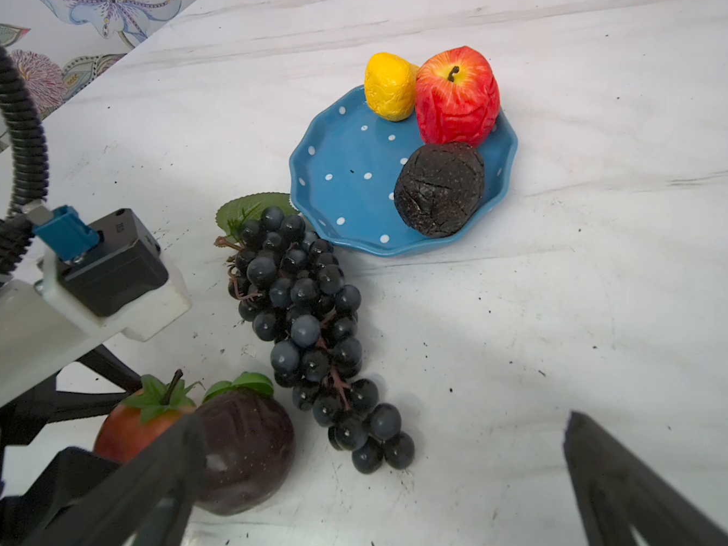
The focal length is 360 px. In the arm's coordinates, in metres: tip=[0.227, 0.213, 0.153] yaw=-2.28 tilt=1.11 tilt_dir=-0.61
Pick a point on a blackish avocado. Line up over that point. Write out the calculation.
Blackish avocado: at (439, 191)
Where the gripper would land: (434, 487)
Gap right in the picture ≈ 0.020 m
Gap up in the picture ≈ 0.149 m
Picture right, in the arm's axes = (cos(yaw), sin(yaw)) = (cos(-2.28), sin(-2.28)) = (-0.651, -0.759)
Picture up, in the arm's axes = (-sin(yaw), cos(yaw)) = (0.759, -0.651)
Move = gap right * picture right + gap up * picture up = 0.020 * (-0.651, -0.759) + 0.149 * (0.759, -0.651) = (0.100, -0.112) m
Goal = tip + move = (0.227, 0.213) + (0.100, -0.112) = (0.327, 0.101) m
Distance to move = sqrt(0.100^2 + (-0.112)^2) = 0.150 m
Lined up already (within 0.02 m)? 0.150 >= 0.02, so no
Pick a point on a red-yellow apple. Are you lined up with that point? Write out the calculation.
Red-yellow apple: at (457, 98)
Where the gripper would land: (434, 487)
Gap right in the picture ≈ 0.040 m
Gap up in the picture ≈ 0.222 m
Picture right, in the arm's axes = (cos(yaw), sin(yaw)) = (cos(-2.28), sin(-2.28)) = (-0.651, -0.759)
Picture up, in the arm's axes = (-sin(yaw), cos(yaw)) = (0.759, -0.651)
Move = gap right * picture right + gap up * picture up = 0.040 * (-0.651, -0.759) + 0.222 * (0.759, -0.651) = (0.142, -0.175) m
Goal = tip + move = (0.227, 0.213) + (0.142, -0.175) = (0.369, 0.038) m
Distance to move = sqrt(0.142^2 + (-0.175)^2) = 0.225 m
Lined up (within 0.02 m)? 0.225 >= 0.02, so no
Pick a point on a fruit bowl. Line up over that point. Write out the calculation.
Fruit bowl: at (348, 170)
Where the gripper would land: (434, 487)
Gap right in the picture ≈ -0.060 m
Gap up in the picture ≈ 0.228 m
Picture right, in the arm's axes = (cos(yaw), sin(yaw)) = (cos(-2.28), sin(-2.28)) = (-0.651, -0.759)
Picture up, in the arm's axes = (-sin(yaw), cos(yaw)) = (0.759, -0.651)
Move = gap right * picture right + gap up * picture up = -0.060 * (-0.651, -0.759) + 0.228 * (0.759, -0.651) = (0.212, -0.103) m
Goal = tip + move = (0.227, 0.213) + (0.212, -0.103) = (0.439, 0.110) m
Distance to move = sqrt(0.212^2 + (-0.103)^2) = 0.236 m
Lined up already (within 0.02 m)? 0.236 >= 0.02, so no
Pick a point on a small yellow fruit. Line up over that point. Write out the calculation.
Small yellow fruit: at (389, 85)
Where the gripper would land: (434, 487)
Gap right in the picture ≈ -0.013 m
Gap up in the picture ≈ 0.269 m
Picture right, in the arm's axes = (cos(yaw), sin(yaw)) = (cos(-2.28), sin(-2.28)) = (-0.651, -0.759)
Picture up, in the arm's axes = (-sin(yaw), cos(yaw)) = (0.759, -0.651)
Move = gap right * picture right + gap up * picture up = -0.013 * (-0.651, -0.759) + 0.269 * (0.759, -0.651) = (0.213, -0.165) m
Goal = tip + move = (0.227, 0.213) + (0.213, -0.165) = (0.440, 0.048) m
Distance to move = sqrt(0.213^2 + (-0.165)^2) = 0.269 m
Lined up already (within 0.02 m)? 0.269 >= 0.02, so no
